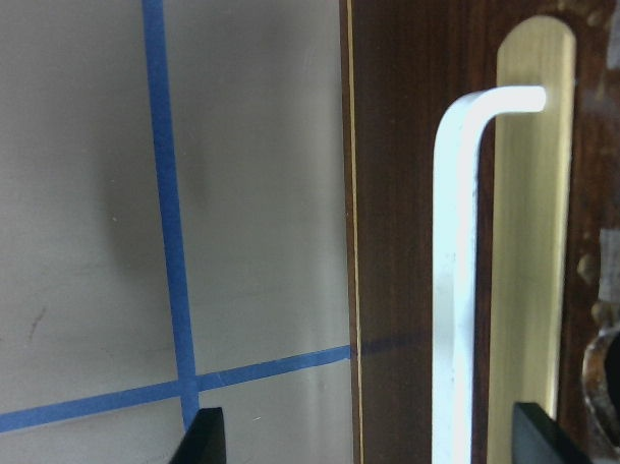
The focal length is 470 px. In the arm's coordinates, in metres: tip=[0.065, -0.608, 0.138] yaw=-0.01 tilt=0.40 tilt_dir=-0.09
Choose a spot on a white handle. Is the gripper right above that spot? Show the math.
White handle: at (464, 121)
Where the gripper would land: (264, 313)
Error right in the picture ~ 0.020 m
Error up in the picture ~ 0.095 m
Picture right, in the arm's axes = (cos(yaw), sin(yaw)) = (cos(-0.01), sin(-0.01)) = (1.000, -0.010)
Picture up, in the arm's axes = (-sin(yaw), cos(yaw)) = (0.010, 1.000)
Move = error right * picture right + error up * picture up = 0.020 * (1.000, -0.010) + 0.095 * (0.010, 1.000) = (0.021, 0.095) m
Target = tip + move = (0.065, -0.608) + (0.021, 0.095) = (0.086, -0.513) m
Length of the move = sqrt(0.021**2 + 0.095**2) = 0.097 m
Lined up (within 0.02 m)? 0.097 >= 0.02, so no
